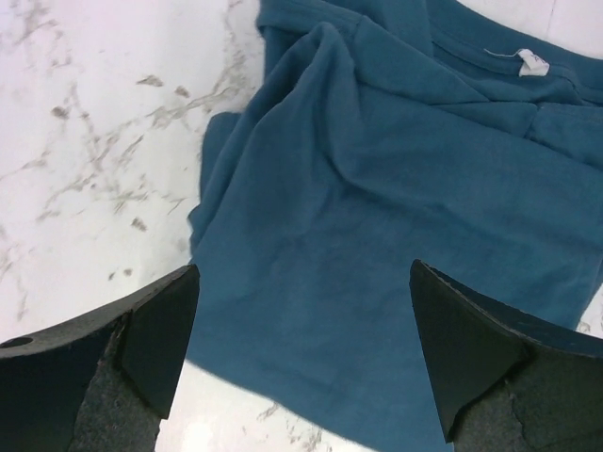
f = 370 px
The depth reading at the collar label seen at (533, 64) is 20.8 centimetres.
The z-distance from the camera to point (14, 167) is 23.8 centimetres.
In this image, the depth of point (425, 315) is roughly 13.2 centimetres.
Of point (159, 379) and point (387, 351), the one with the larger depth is point (387, 351).
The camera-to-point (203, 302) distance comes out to 22.2 centimetres.
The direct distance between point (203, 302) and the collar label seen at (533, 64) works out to 23.7 centimetres.
